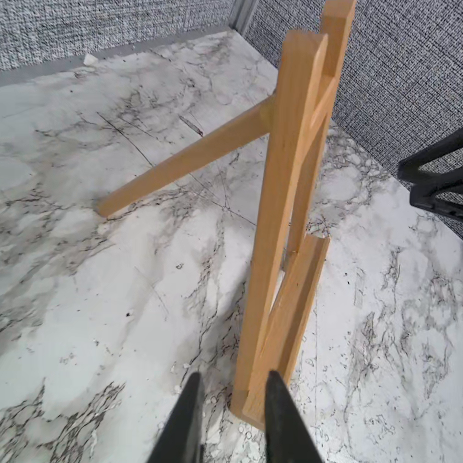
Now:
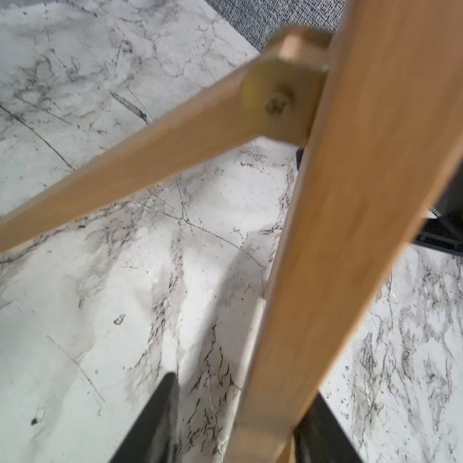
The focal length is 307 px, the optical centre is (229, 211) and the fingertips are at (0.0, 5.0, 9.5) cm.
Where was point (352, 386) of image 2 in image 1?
[352, 346]
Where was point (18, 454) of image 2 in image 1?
[119, 330]
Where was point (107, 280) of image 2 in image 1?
[172, 240]
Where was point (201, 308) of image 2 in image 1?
[236, 269]
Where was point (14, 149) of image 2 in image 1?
[117, 151]
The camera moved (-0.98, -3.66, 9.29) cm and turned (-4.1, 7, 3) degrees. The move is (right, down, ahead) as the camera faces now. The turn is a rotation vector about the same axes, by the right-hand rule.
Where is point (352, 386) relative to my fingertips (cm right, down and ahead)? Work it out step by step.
Match in image 1: (352, 346)
Lens distortion: small
Corrected for the turn = (352, 346) rotated by (4.1, -7, -3) degrees = (313, 311)
Parallax in y = 311 - 386 = -75 px
Pixels from centre = 311 - 211 = 100 px
Depth = (focal length · move down - pixels from centre · move ahead) / parallax = (307 · (-3.66) - 100 · 9.29) / (-75) = (-1123.62 - 929) / (-75) = -2052.62 / (-75) = 27.4 cm
Right of the camera ≈ 10.9 cm
Down from the camera ≈ 14.7 cm
Offset = (right, down, depth) - fingertips = (10.9, 14.7, 27.4) - (0.0, 5.0, 9.5) = (10.9, 9.7, 17.9) cm
Between the fingers? no
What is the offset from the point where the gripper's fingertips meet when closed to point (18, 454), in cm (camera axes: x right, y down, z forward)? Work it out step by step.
Match in image 1: (119, 330)
Lens distortion: small
Corrected for the turn = (119, 330) rotated by (4.1, -7, -3) degrees = (84, 317)
Parallax in y = 317 - 454 = -137 px
Pixels from centre = 317 - 211 = 106 px
Depth = (focal length · move down - pixels from centre · move ahead) / parallax = (307 · (-3.66) - 106 · 9.29) / (-137) = (-1123.62 - 984.74) / (-137) = -2108.36 / (-137) = 15.4 cm
Right of the camera ≈ -10.7 cm
Down from the camera ≈ 11.5 cm
Offset = (right, down, depth) - fingertips = (-10.7, 11.5, 15.4) - (0.0, 5.0, 9.5) = (-10.7, 6.5, 5.9) cm
Between the fingers? no
